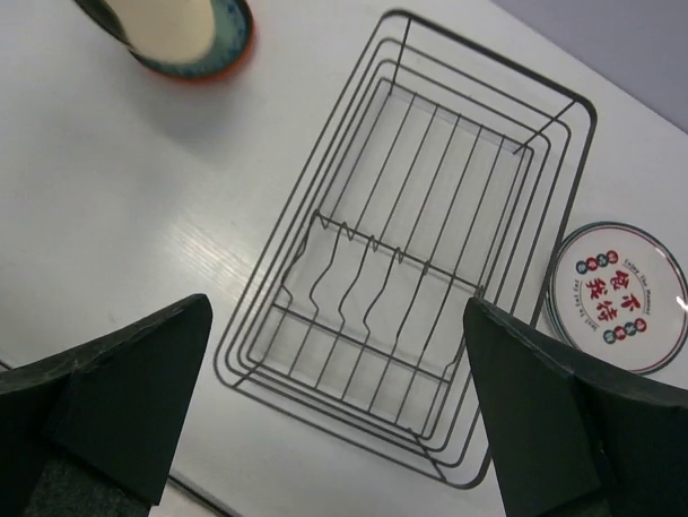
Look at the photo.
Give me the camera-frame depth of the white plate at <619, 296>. about 52.4 cm
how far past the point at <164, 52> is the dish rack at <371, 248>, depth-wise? about 13.2 cm
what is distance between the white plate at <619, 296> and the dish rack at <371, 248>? about 30.6 cm
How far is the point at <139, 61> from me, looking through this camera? about 51.3 cm
